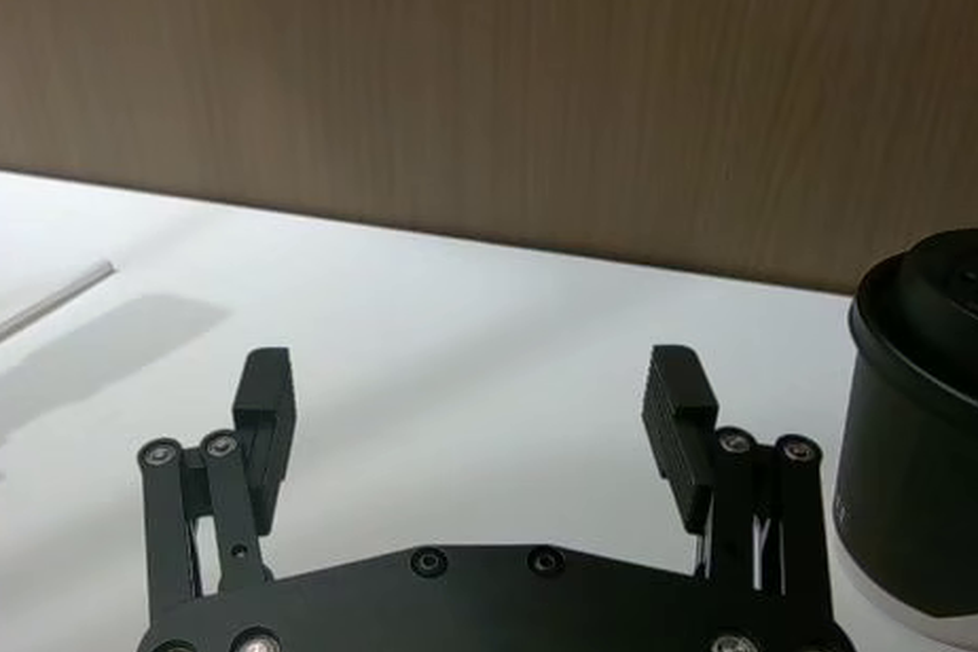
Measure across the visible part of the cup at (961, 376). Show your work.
Real size ≈ 12.0 cm
Opposite edges: (961, 231), (961, 640)
Size in the image = 640 - 231 = 409 px
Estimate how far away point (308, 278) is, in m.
0.43
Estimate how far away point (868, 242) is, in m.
0.38
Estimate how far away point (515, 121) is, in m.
0.41
